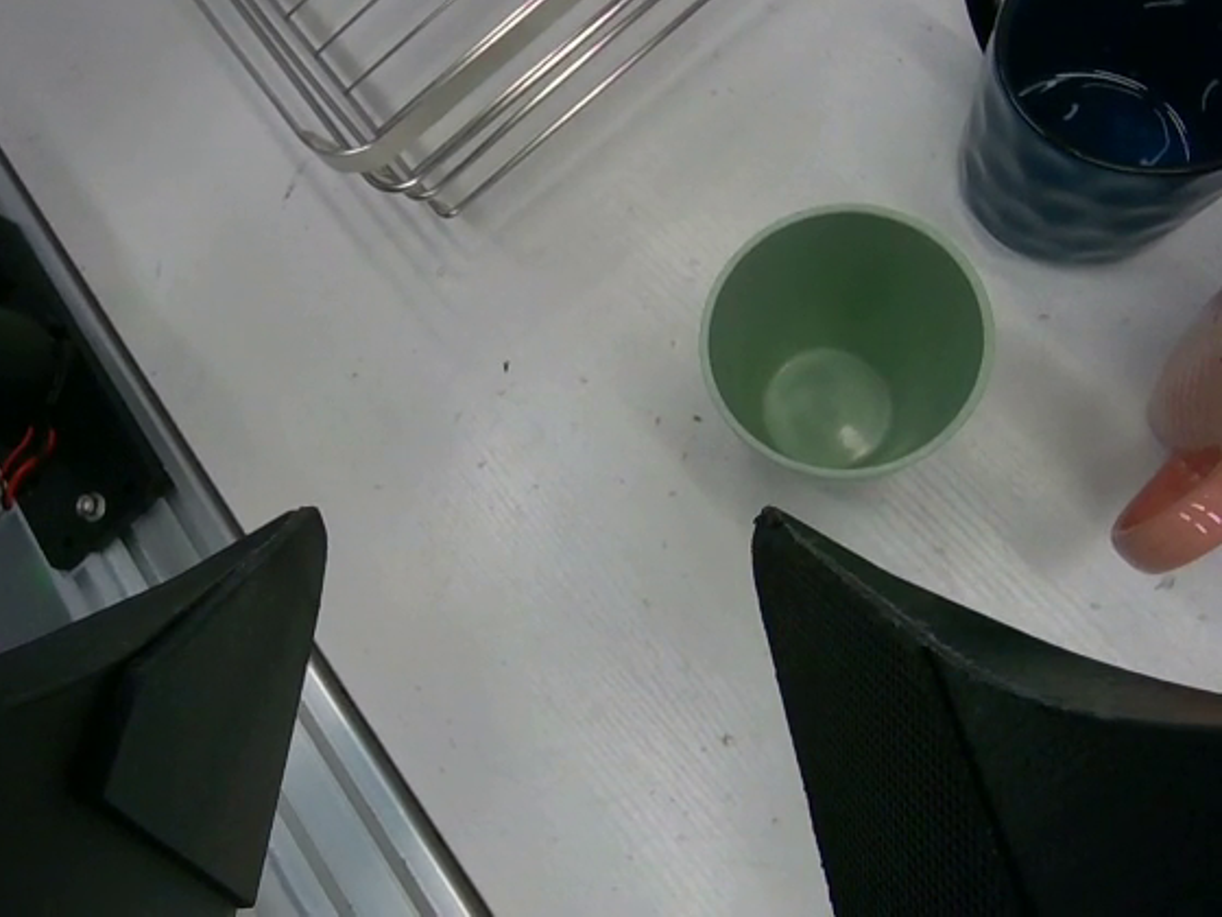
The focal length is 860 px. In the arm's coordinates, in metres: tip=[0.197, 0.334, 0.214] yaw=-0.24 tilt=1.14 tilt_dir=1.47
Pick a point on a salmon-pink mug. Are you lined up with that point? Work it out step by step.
Salmon-pink mug: pixel (1170, 522)
Spot straight below the gripper: (682, 569)
Gap right in the picture ≈ 0.142 m
Gap up in the picture ≈ 0.006 m
Picture right, in the arm's axes = (cos(yaw), sin(yaw)) = (cos(-0.24), sin(-0.24)) = (0.971, -0.238)
Picture up, in the arm's axes = (-sin(yaw), cos(yaw)) = (0.238, 0.971)
Move = gap right · picture right + gap up · picture up = 0.142 · (0.971, -0.238) + 0.006 · (0.238, 0.971) = (0.139, -0.028) m
Goal = tip + move = (0.197, 0.334) + (0.139, -0.028) = (0.336, 0.306) m
Length of the move = √(0.139² + (-0.028)²) = 0.142 m
Lined up (within 0.02 m)? 0.142 ≥ 0.02, so no
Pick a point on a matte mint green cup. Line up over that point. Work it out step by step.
Matte mint green cup: pixel (845, 322)
Spot straight below the gripper: (682, 569)
Gap right in the picture ≈ 0.066 m
Gap up in the picture ≈ 0.086 m
Picture right, in the arm's axes = (cos(yaw), sin(yaw)) = (cos(-0.24), sin(-0.24)) = (0.971, -0.238)
Picture up, in the arm's axes = (-sin(yaw), cos(yaw)) = (0.238, 0.971)
Move = gap right · picture right + gap up · picture up = 0.066 · (0.971, -0.238) + 0.086 · (0.238, 0.971) = (0.085, 0.068) m
Goal = tip + move = (0.197, 0.334) + (0.085, 0.068) = (0.282, 0.402) m
Length of the move = √(0.085² + 0.068²) = 0.109 m
Lined up already (within 0.02 m)? 0.109 ≥ 0.02, so no
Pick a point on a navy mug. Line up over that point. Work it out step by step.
Navy mug: pixel (1079, 86)
Spot straight below the gripper: (682, 569)
Gap right in the picture ≈ 0.159 m
Gap up in the picture ≈ 0.178 m
Picture right, in the arm's axes = (cos(yaw), sin(yaw)) = (cos(-0.24), sin(-0.24)) = (0.971, -0.238)
Picture up, in the arm's axes = (-sin(yaw), cos(yaw)) = (0.238, 0.971)
Move = gap right · picture right + gap up · picture up = 0.159 · (0.971, -0.238) + 0.178 · (0.238, 0.971) = (0.197, 0.135) m
Goal = tip + move = (0.197, 0.334) + (0.197, 0.135) = (0.394, 0.469) m
Length of the move = √(0.197² + 0.135²) = 0.239 m
Lined up already (within 0.02 m)? 0.239 ≥ 0.02, so no
